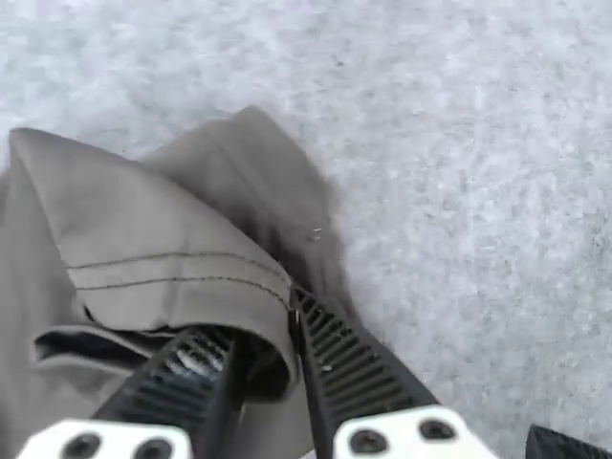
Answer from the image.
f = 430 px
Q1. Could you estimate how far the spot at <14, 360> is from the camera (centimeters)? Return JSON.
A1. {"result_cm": 15.7}

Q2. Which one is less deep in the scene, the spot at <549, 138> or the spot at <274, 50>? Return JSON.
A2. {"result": "spot at <274, 50>"}

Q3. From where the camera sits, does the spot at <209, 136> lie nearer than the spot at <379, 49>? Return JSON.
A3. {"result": true}

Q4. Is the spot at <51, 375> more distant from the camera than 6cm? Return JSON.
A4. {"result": true}

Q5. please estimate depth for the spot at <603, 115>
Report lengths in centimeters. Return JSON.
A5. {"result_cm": 23.8}

